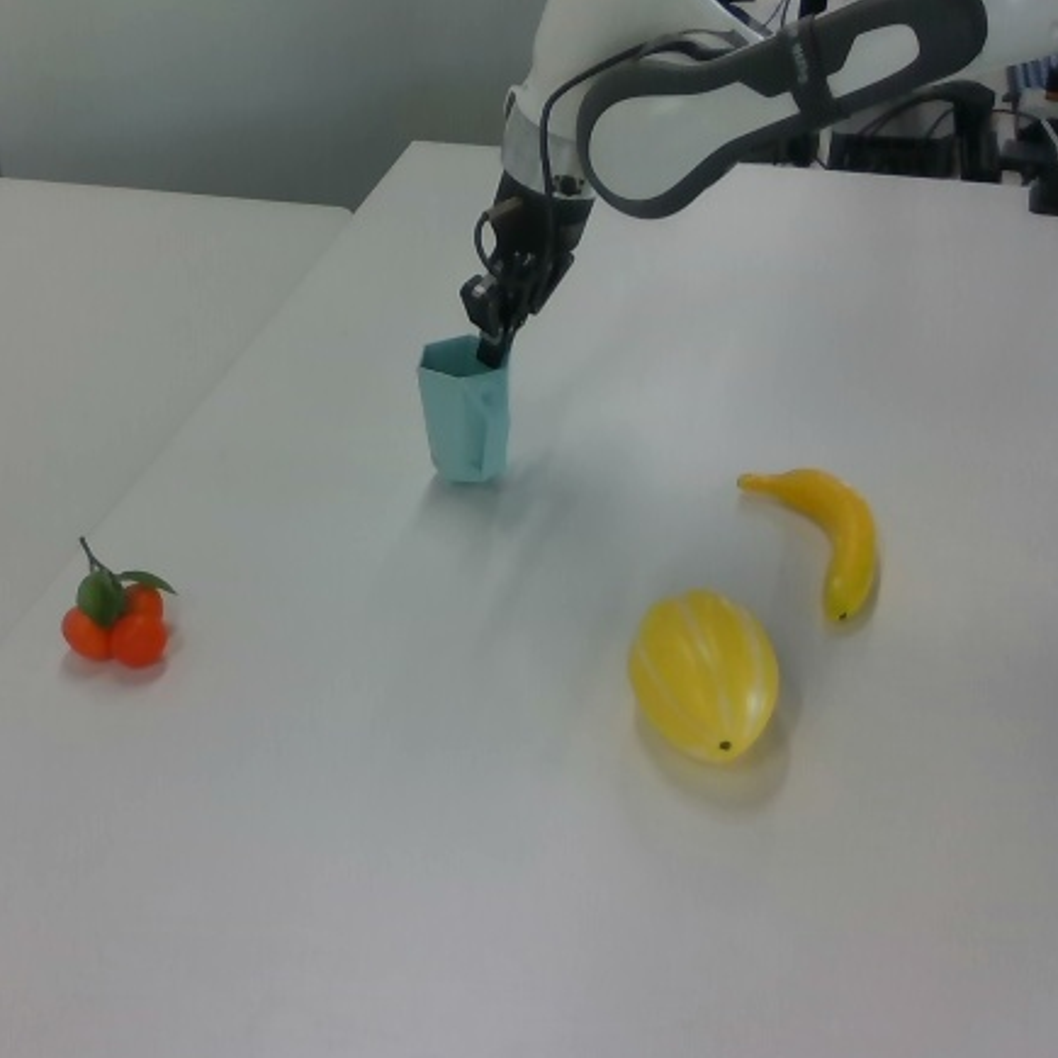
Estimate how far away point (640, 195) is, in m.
0.97
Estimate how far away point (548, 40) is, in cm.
104.4
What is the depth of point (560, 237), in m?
1.14
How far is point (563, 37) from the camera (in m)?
1.03
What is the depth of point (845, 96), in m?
0.89
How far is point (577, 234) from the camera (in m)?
1.15
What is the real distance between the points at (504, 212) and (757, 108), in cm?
26.1
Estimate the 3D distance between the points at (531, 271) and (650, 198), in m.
0.21
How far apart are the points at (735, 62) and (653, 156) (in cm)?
7.4
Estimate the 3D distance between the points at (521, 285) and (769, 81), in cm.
31.0
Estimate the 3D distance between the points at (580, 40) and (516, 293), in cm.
22.1
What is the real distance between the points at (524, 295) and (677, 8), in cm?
26.0
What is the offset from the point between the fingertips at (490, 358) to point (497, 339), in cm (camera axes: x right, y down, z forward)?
0.3, -1.2, -3.0
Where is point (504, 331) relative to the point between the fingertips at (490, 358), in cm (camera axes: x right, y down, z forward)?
0.7, -1.7, -4.2
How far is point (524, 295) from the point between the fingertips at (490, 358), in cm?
8.3
